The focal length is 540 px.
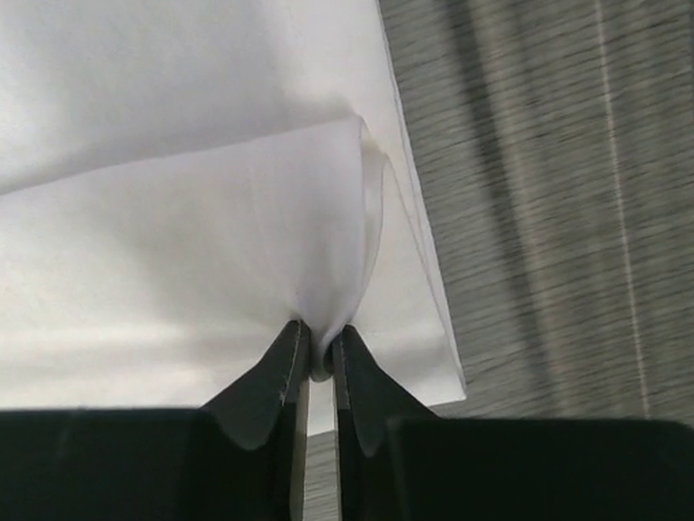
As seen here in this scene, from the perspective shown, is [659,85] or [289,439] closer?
[289,439]

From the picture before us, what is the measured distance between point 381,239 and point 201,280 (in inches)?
1.98

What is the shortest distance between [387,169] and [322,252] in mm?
27

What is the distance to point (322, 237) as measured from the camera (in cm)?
13.9

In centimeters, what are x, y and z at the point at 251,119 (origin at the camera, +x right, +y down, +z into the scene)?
(-2.3, -3.4, 13.1)

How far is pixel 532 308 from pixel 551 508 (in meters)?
0.133

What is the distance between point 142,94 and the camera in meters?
0.127

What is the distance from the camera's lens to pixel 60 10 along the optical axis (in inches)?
4.67

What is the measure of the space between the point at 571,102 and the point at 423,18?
0.139ft

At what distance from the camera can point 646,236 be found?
0.487 feet

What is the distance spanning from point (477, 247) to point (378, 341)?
0.129 ft

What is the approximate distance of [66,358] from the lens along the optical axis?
0.153m

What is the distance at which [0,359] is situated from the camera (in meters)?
0.153

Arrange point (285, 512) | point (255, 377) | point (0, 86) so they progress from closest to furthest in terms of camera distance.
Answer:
point (285, 512) < point (255, 377) < point (0, 86)

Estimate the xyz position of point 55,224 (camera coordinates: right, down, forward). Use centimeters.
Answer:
(-7.6, -0.9, 13.7)

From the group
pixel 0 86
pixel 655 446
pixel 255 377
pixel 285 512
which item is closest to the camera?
pixel 655 446

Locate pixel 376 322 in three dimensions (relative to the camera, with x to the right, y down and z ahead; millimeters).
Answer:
(9, 18, 154)

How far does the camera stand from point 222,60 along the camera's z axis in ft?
0.410

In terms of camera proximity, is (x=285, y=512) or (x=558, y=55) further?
(x=558, y=55)

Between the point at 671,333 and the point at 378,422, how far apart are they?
0.410 ft

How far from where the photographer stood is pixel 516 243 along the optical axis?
148 mm

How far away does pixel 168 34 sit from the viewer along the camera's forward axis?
122 millimetres
